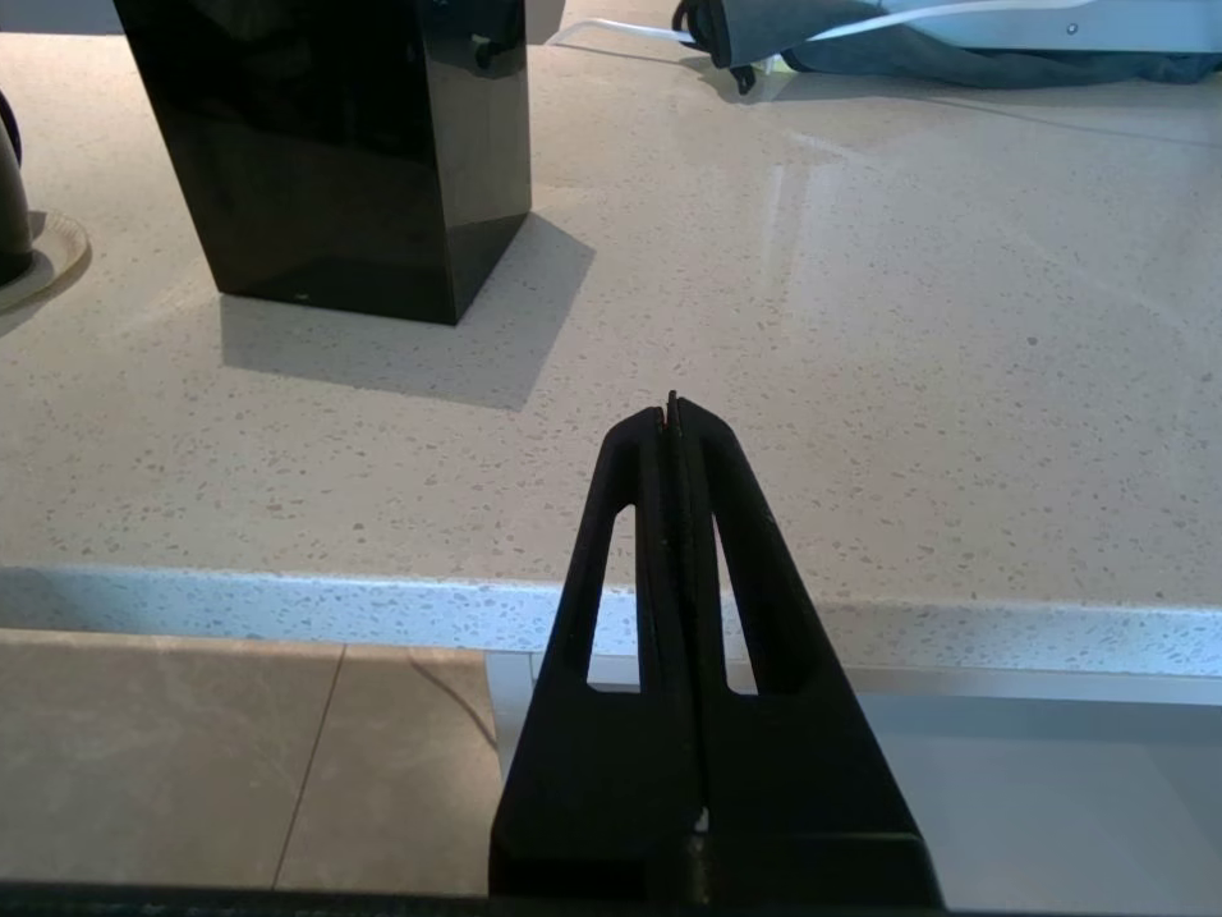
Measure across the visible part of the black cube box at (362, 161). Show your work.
Physical span ≈ 17.0 cm
Opposite edges: (173, 161), (528, 161)
Apparent span = 528 − 173 = 355 px
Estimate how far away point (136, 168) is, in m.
0.51
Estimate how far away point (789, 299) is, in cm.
41.1
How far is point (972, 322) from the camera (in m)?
0.40
